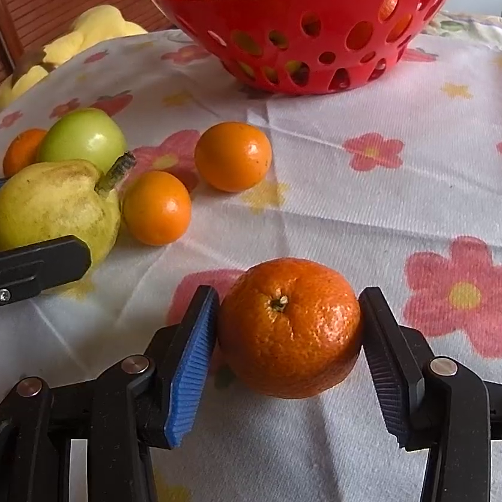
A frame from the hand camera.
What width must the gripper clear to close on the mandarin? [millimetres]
42
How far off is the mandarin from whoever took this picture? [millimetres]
94
